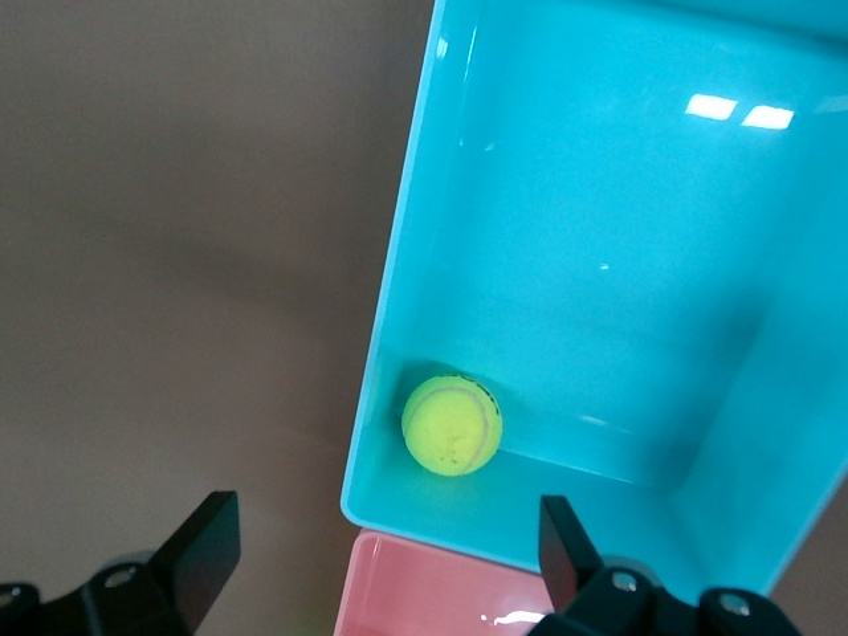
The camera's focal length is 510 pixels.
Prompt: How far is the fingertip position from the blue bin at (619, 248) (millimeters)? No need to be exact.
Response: 219 mm

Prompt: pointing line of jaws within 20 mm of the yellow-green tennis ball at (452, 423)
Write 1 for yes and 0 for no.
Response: 0

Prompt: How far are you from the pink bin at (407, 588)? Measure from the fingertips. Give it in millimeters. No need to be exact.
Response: 318 mm

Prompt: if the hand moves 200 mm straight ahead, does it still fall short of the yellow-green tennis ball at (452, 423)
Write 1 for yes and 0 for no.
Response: 0

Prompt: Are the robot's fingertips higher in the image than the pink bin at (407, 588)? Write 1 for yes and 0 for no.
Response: 1

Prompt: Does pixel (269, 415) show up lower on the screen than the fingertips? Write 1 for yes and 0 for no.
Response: 0

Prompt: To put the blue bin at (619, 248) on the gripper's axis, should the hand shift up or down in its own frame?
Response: up

